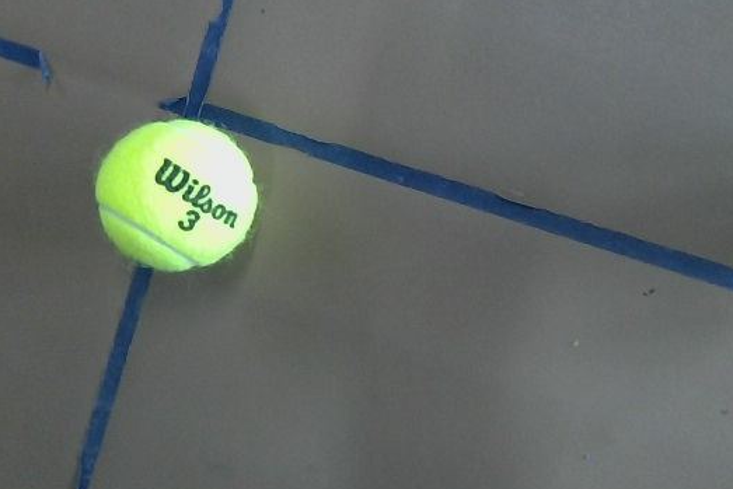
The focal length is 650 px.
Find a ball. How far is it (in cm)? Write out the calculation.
Position in the image: (175, 187)
Edges: (100, 211), (252, 177)
Apparent size = sqrt((252 - 100)**2 + (211 - 177)**2) = 156 px
Actual size ~ 6.4 cm
Depth = focal length * actual size / apparent size = 650 * 6.4 / 156 = 26.7 cm
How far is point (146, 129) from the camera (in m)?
0.279
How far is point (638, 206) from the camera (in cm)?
30.6
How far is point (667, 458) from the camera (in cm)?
30.7
